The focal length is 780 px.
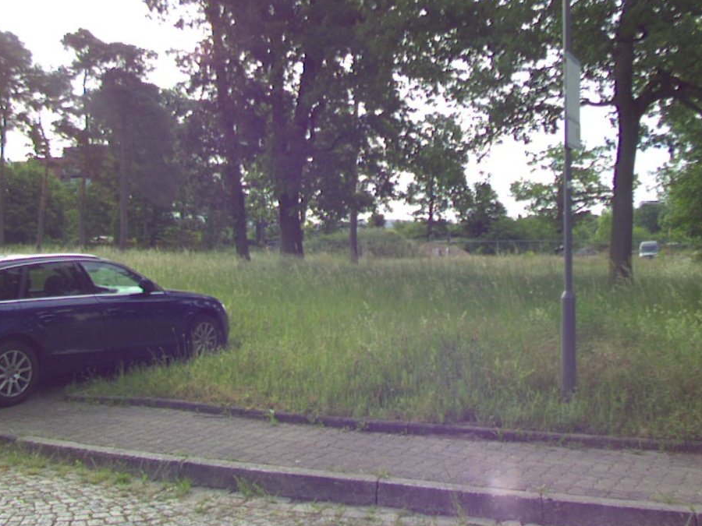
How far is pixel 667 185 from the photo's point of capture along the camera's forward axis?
4574cm

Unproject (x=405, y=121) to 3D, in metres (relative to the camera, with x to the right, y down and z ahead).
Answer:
(2.20, -5.77, 32.59)

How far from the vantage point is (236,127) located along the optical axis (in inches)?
1191

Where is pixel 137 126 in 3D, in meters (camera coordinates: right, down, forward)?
(-17.50, -10.81, 61.91)

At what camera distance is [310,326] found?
9.12 metres

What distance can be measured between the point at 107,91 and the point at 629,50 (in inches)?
1985

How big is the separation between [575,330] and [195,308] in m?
4.47

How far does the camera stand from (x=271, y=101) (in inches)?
1272

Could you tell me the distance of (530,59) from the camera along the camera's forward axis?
63.1ft

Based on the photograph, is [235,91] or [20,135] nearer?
[235,91]

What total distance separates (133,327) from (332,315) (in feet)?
10.9

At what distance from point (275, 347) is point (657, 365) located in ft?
12.9

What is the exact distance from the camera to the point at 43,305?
768 cm

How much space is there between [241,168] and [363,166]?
805 centimetres

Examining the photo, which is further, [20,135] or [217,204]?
[20,135]

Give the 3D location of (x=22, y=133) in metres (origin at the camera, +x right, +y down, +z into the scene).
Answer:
(-29.25, -11.14, 66.39)

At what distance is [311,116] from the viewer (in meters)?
35.6

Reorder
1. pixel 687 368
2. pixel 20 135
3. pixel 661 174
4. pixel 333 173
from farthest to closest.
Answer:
1. pixel 20 135
2. pixel 661 174
3. pixel 333 173
4. pixel 687 368

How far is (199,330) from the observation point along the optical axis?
9.57 meters

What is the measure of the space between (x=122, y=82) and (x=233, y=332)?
2453 inches

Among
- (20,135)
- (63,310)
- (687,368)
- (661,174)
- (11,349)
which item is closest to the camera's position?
(687,368)

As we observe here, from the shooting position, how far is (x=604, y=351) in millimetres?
7322

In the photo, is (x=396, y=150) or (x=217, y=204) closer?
(x=217, y=204)
